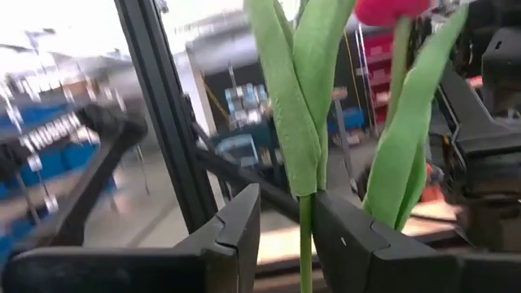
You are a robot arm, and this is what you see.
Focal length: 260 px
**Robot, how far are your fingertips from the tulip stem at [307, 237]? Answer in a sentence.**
The distance separating the tulip stem at [307, 237] from the fingertips is 19 mm.

